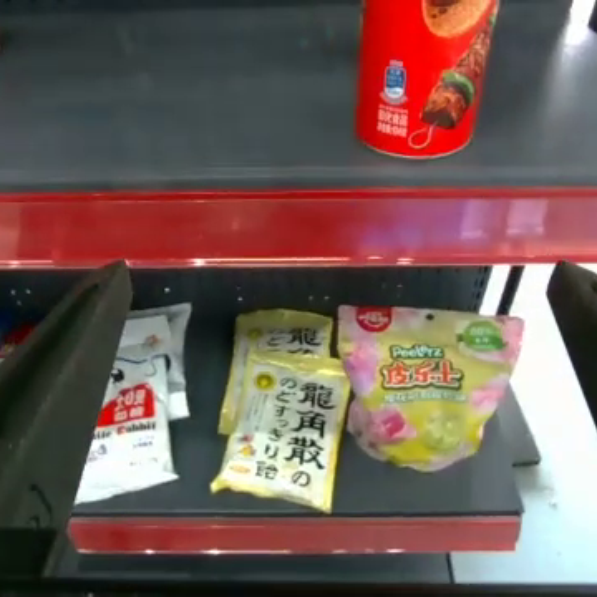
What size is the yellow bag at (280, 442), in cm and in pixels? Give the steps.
True size ≈ 17.5 cm
Edges: (271, 497), (296, 356)
Apparent size = √((296 - 271)² + (497 - 356)²) = 143 px
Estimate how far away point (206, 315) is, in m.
0.763
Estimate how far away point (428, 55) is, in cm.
24.5
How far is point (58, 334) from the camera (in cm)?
10.0
